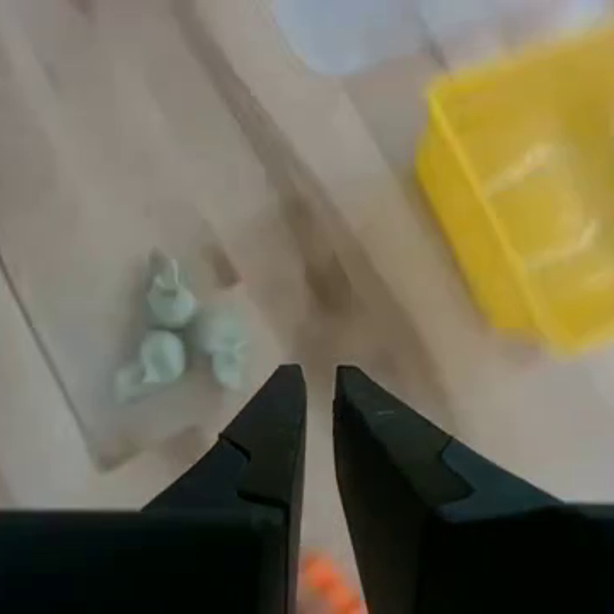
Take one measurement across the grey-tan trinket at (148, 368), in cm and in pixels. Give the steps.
Physical span ≈ 1.7 cm
Endpoints: (136, 356), (166, 386)
Apparent span = √((166 − 136)² + (386 − 356)²) = 42 px
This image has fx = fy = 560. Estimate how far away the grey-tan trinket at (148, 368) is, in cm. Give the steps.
Distance from the camera = focal length × physical span ÷ apparent span = 560 × 1.7 ÷ 42 = 22.7 cm
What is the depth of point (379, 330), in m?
0.25
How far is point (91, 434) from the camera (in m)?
0.22
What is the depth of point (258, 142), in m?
0.25
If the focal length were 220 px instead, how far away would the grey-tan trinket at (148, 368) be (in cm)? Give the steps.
Distance from the camera = focal length × physical span ÷ apparent span = 220 × 1.7 ÷ 42 = 8.9 cm
